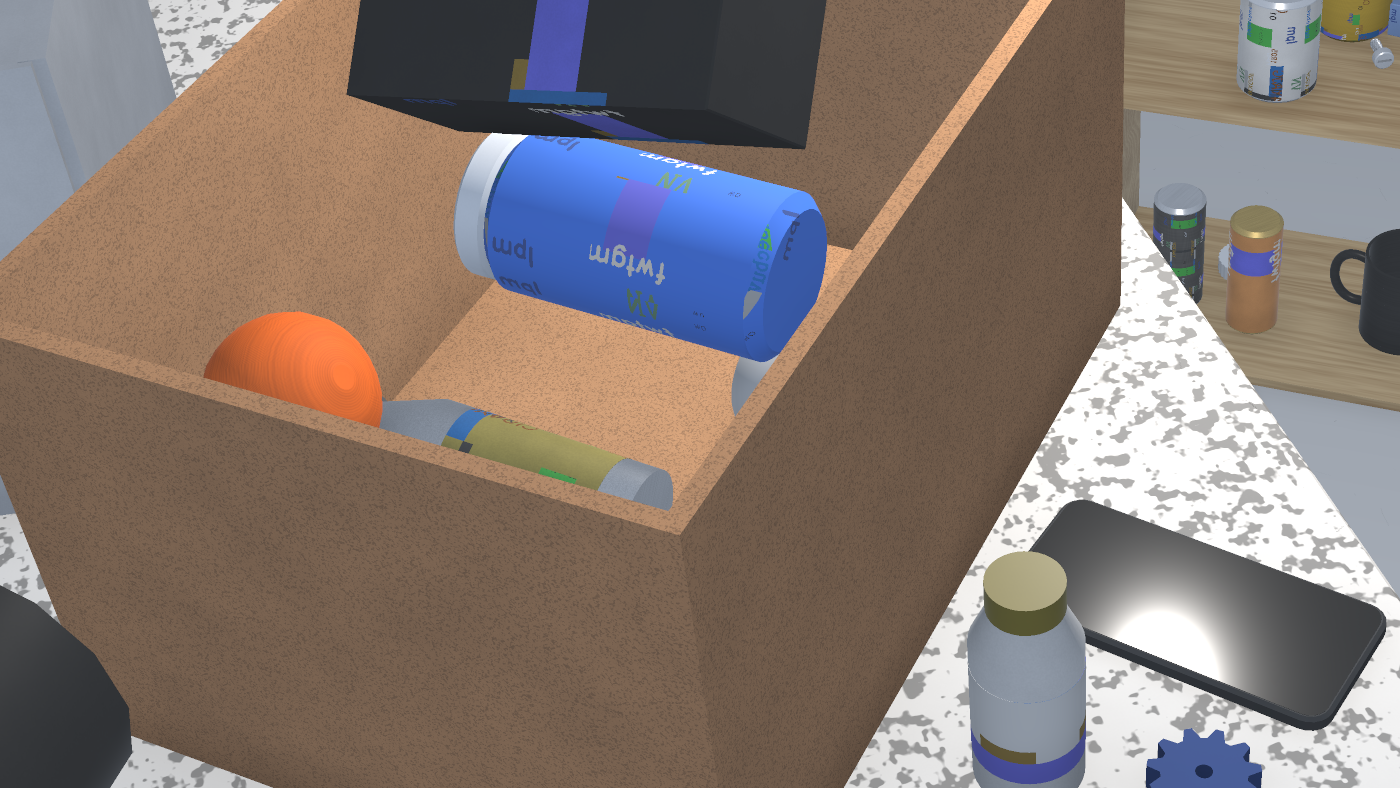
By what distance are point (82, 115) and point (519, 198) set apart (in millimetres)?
186

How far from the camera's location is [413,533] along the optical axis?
813 mm

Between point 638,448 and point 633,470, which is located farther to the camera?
point 638,448

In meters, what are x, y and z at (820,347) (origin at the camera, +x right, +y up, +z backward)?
(0.040, 0.016, -0.814)

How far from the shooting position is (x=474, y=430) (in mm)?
960

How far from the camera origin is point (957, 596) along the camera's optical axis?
1.02m

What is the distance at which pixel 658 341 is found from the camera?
3.792 ft

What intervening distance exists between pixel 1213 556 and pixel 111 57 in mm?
536

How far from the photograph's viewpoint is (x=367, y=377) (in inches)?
37.13

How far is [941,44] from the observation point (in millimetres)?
1085

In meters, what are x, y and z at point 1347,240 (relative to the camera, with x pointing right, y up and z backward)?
(0.699, 0.166, -2.626)

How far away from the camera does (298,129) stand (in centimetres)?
102.3

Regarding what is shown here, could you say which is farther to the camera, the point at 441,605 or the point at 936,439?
the point at 936,439

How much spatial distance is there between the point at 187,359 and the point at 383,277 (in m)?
0.14

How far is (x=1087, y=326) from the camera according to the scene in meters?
1.10

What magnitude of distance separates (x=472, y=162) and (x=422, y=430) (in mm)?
134

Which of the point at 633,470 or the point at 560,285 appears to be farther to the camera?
the point at 560,285
